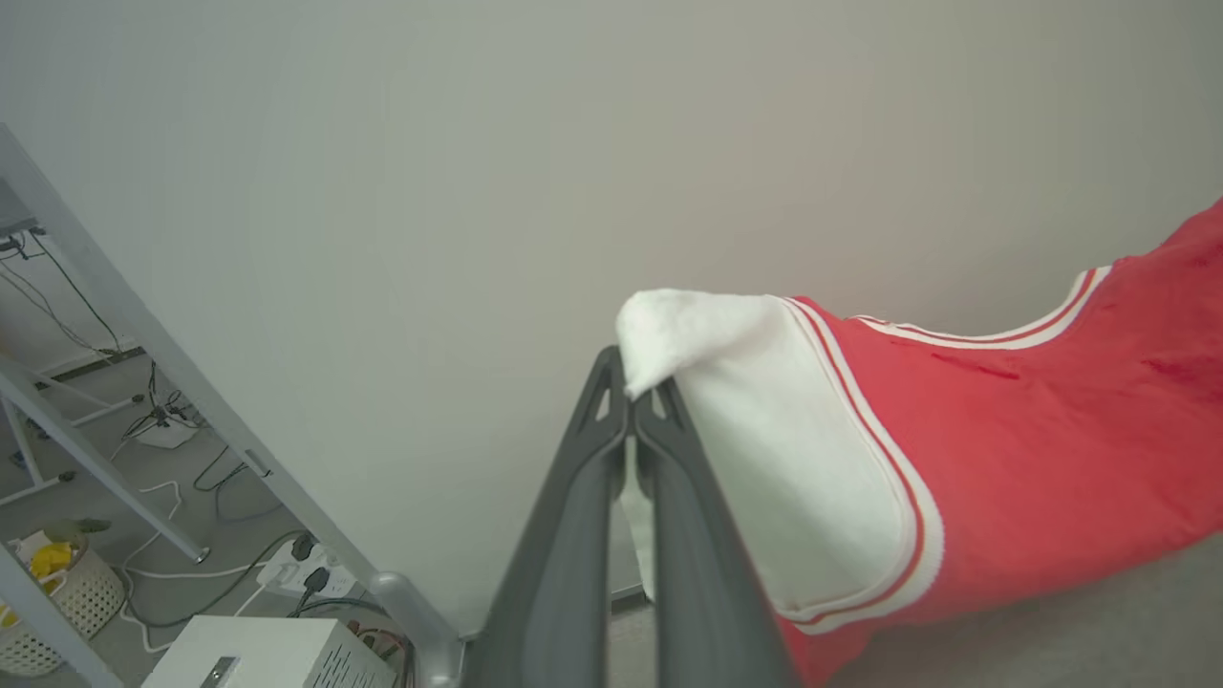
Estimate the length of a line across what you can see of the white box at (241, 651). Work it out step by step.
True size ~ 26.2 cm
Opposite edges: (166, 651), (374, 651)
Size in pixels = 374 - 166 = 208 px
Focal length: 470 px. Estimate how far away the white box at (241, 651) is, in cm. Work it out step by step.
Distance = focal length * true size / size in pixels = 470 * 26.2 / 208 = 59.2 cm
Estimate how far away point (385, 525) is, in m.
0.469
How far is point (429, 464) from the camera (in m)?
0.437
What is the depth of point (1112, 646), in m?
0.223
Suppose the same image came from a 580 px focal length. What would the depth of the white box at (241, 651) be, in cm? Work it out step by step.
Distance = focal length * true size / size in pixels = 580 * 26.2 / 208 = 73.1 cm
